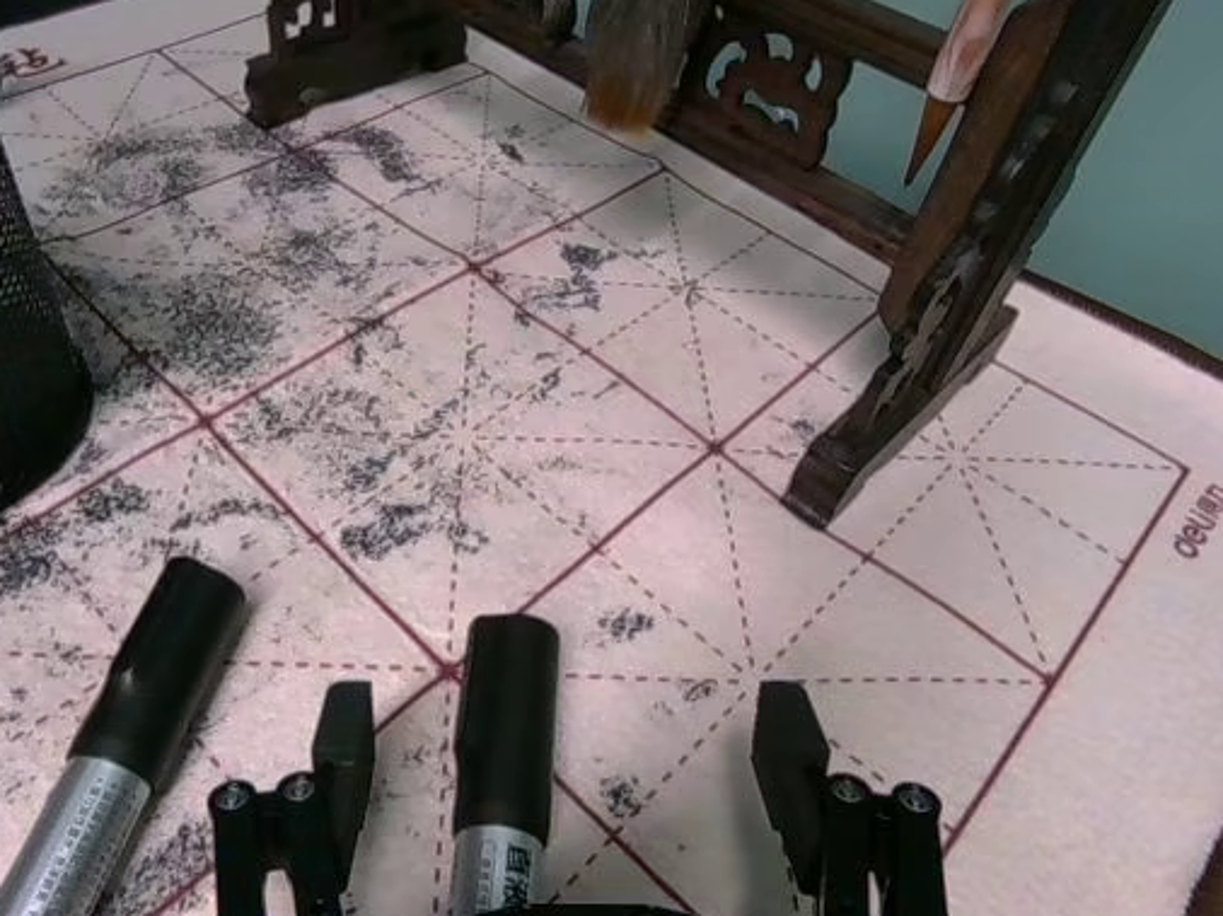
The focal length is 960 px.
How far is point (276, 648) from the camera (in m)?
0.215
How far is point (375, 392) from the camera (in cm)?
27.1
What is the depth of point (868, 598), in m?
0.235
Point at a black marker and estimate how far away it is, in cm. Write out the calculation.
Position in the image: (126, 750)
Opposite edges: (64, 771), (144, 812)
Size in pixels = sqrt((144 - 64)**2 + (812 - 771)**2) = 90 px
True size ~ 1.7 cm
Depth = focal length * true size / size in pixels = 960 * 1.7 / 90 = 18.1 cm
